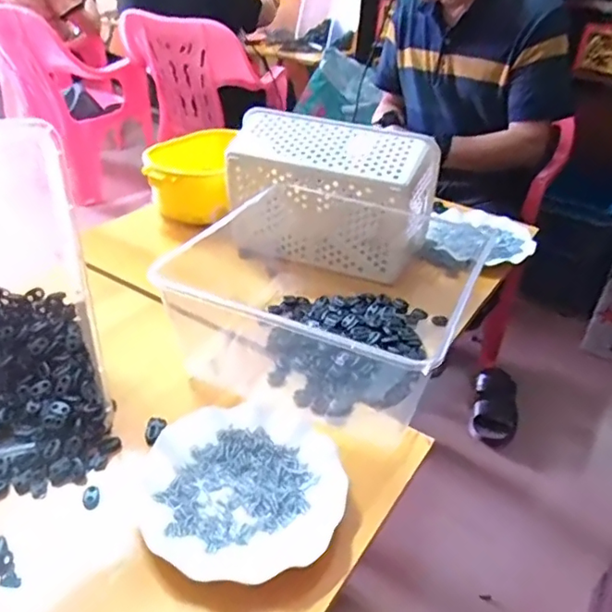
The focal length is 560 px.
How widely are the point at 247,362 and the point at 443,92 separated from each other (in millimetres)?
934

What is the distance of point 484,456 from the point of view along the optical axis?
49.05 inches

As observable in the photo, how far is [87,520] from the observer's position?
49.2 centimetres

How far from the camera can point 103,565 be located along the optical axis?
0.46m

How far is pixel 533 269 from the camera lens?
5.828ft

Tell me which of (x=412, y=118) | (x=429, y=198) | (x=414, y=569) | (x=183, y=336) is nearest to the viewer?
(x=183, y=336)

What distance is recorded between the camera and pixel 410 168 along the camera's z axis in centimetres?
74.9

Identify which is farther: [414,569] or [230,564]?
[414,569]

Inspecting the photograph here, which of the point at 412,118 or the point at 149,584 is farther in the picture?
the point at 412,118

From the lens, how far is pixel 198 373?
68.3 centimetres

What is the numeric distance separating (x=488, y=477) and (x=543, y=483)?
4.48 inches

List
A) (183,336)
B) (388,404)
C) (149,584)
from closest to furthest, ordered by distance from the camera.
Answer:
(149,584)
(388,404)
(183,336)

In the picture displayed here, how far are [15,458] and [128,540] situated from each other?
0.486 ft

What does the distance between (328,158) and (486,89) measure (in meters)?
0.67

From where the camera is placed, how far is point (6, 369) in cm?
57.9

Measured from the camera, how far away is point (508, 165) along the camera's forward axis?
51.79 inches

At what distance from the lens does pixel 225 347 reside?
0.70 metres

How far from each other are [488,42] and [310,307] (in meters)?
0.90

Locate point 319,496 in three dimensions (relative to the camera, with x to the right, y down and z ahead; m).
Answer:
(0.012, 0.173, 0.509)

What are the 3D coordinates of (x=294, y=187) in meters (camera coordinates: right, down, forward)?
(-0.016, -0.167, 0.788)

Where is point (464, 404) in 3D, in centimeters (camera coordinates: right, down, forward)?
(41.4, 25.7, 146.7)

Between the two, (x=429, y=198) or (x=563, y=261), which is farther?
(x=563, y=261)

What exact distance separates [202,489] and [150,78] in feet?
6.05
